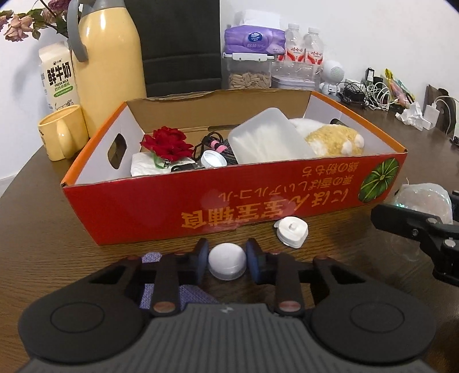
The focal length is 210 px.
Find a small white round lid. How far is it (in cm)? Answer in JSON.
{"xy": [227, 262], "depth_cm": 14.0}
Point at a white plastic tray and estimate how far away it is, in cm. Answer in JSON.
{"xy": [267, 138], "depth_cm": 19.4}
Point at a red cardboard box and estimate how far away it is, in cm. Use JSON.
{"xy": [138, 209], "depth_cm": 14.8}
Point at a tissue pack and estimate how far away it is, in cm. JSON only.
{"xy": [254, 39], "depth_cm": 38.4}
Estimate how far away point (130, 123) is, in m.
0.291
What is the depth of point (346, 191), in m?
0.183
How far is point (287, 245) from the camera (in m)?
0.175
